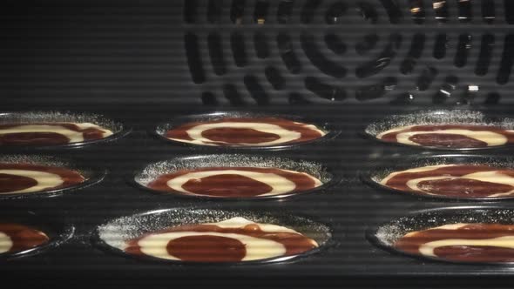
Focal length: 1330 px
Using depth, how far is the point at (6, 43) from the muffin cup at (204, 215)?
12 centimetres
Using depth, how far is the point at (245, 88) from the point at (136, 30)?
5 centimetres
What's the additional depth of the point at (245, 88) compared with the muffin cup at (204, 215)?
9 centimetres
